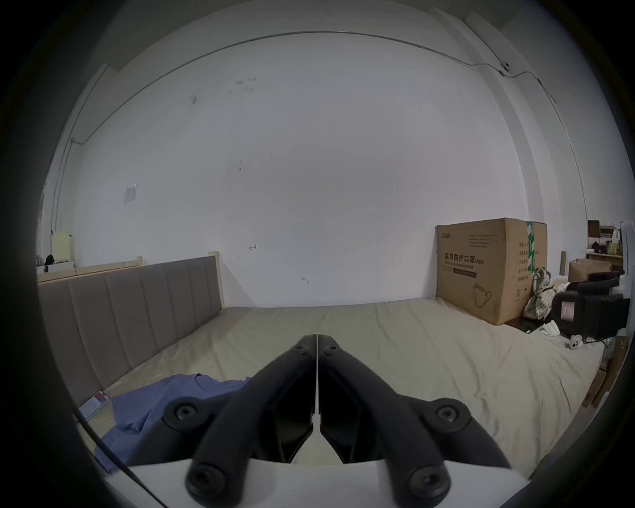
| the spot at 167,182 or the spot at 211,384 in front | spot at 211,384 |
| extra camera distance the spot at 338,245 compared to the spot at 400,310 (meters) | 0.19 |
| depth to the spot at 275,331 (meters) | 0.81 |
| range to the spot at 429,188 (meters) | 1.11 |
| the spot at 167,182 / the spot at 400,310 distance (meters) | 1.91 |
